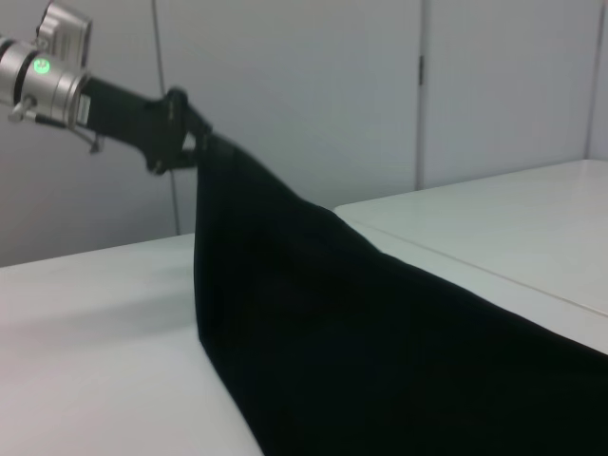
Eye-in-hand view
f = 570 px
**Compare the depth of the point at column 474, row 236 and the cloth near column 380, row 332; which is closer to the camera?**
The cloth near column 380, row 332 sits closer.

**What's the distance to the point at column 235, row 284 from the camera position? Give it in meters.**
Close to 0.541 m.

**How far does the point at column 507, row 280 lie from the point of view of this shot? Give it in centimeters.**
Close to 57.0 cm.

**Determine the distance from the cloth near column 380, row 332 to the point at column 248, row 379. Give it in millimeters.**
My estimate is 116 mm.

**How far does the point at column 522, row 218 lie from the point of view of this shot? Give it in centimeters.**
That's 78.3 cm.

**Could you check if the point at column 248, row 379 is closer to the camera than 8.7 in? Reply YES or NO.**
NO.

